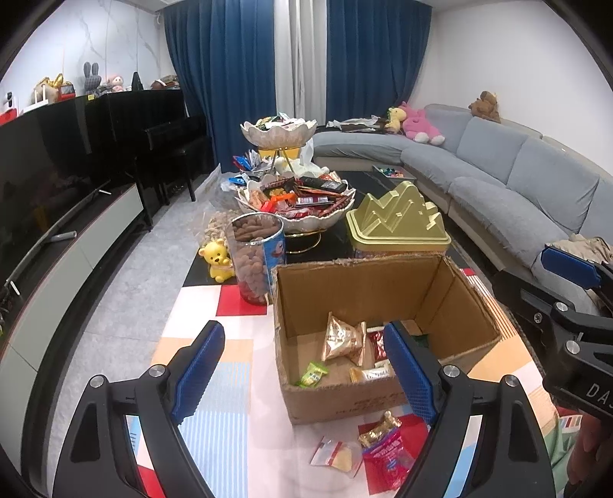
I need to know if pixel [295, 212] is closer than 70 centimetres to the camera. yes
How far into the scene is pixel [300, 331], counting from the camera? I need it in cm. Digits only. 34.5
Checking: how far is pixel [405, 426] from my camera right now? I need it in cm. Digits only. 23.4
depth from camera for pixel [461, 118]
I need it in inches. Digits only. 61.1
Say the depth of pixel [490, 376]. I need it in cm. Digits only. 26.4
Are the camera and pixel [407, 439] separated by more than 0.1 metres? yes
